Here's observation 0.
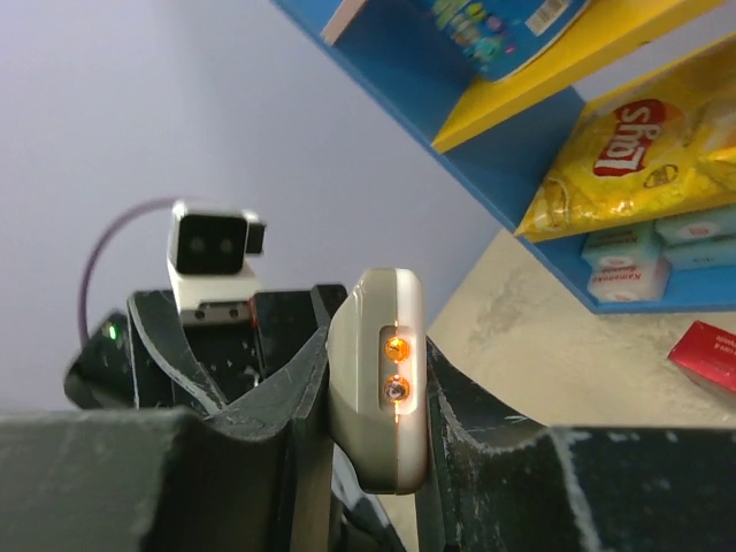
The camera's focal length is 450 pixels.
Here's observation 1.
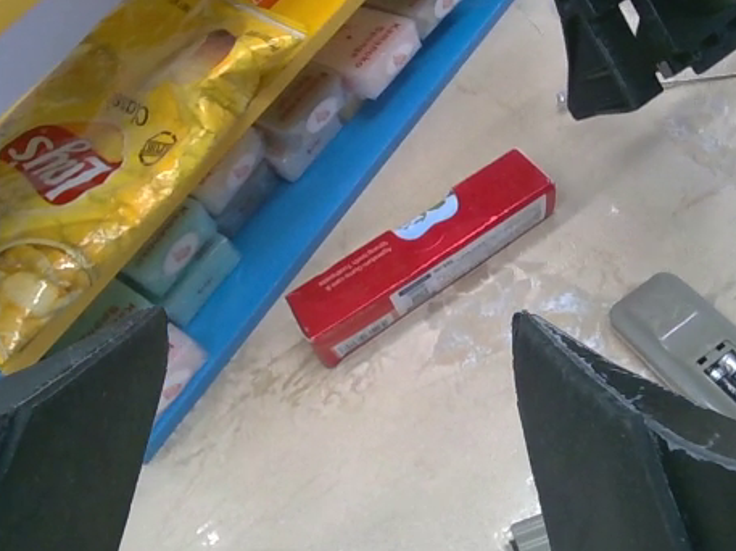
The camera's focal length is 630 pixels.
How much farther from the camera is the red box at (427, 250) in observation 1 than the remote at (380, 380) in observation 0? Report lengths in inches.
12 in
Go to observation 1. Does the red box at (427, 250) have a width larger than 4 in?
No
